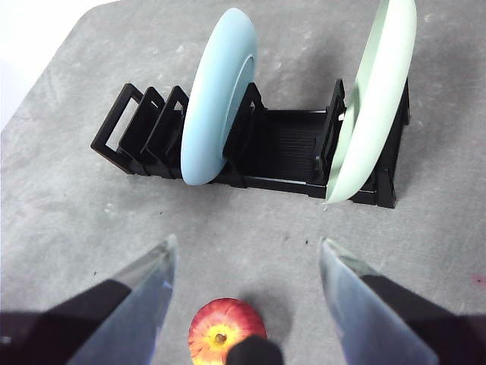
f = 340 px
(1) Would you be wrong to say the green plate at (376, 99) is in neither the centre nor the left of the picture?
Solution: no
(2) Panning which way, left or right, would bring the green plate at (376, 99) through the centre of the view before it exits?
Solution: right
